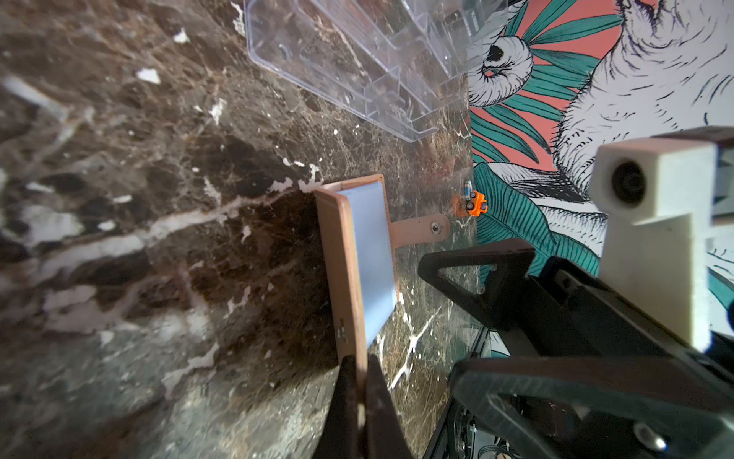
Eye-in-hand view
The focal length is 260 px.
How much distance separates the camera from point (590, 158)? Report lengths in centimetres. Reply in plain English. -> The camera is separated from point (590, 158) by 55.9cm.
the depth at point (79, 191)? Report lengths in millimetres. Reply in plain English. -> Point (79, 191) has a depth from the camera of 71mm.
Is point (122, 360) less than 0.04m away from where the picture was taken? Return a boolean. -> false
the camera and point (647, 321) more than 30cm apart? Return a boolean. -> false
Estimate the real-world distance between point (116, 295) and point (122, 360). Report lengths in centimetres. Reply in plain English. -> The distance from point (116, 295) to point (122, 360) is 1.8cm.
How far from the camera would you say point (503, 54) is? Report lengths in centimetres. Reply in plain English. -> The z-distance from the camera to point (503, 54) is 65.0cm.
